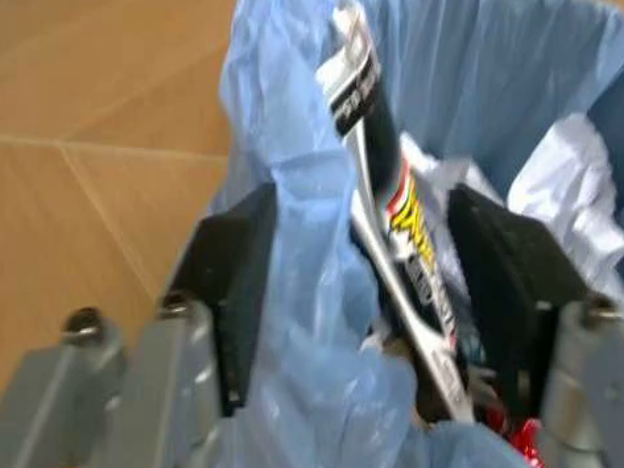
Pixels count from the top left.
In this image, the depth of the printed wrapper at (x=393, y=218) is roughly 20.9 centimetres.
The range from the camera to the trash bin at (x=505, y=38) is 24.5 centimetres.
The distance of the printed wrapper at (x=393, y=218) from the point at (x=381, y=244) is about 1.1 centimetres.
distance from the point at (x=70, y=168) to the trash bin at (x=505, y=38) is roughly 44.2 centimetres
